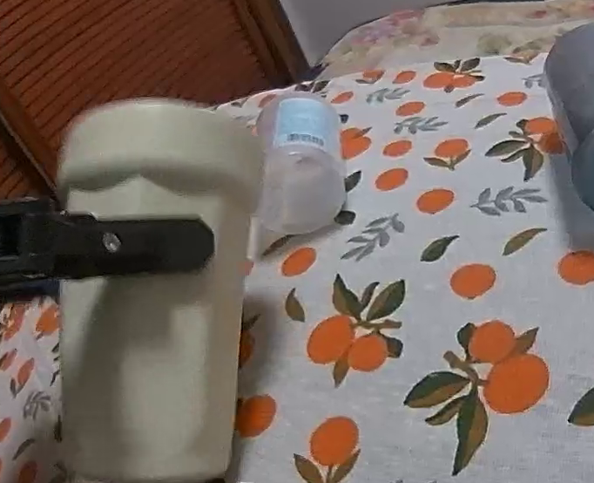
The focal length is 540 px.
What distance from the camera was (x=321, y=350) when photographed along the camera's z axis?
0.24m

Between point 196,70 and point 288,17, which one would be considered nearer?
point 196,70

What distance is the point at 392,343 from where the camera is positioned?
0.22 meters

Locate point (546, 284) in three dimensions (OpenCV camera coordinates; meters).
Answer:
(0.104, 0.016, 0.207)

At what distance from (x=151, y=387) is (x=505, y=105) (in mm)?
276

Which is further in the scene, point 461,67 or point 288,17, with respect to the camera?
point 288,17

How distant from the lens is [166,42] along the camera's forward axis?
1.13m

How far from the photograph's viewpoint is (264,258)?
1.015 ft

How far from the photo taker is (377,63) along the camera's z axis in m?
1.15

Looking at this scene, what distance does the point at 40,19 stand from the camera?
0.87m

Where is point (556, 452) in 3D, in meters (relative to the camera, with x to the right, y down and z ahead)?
(0.085, 0.069, 0.152)

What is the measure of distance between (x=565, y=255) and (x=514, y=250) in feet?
0.08

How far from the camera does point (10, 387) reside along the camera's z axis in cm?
35.5

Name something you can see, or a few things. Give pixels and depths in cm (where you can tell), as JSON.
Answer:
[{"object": "orange-print cloth", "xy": [534, 384], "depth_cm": 17.6}, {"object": "clear cup", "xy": [305, 167]}]

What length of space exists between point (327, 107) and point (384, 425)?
0.690 ft

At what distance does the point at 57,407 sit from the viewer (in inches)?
12.00

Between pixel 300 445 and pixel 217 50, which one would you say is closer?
pixel 300 445

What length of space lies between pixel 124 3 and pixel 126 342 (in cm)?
106.5
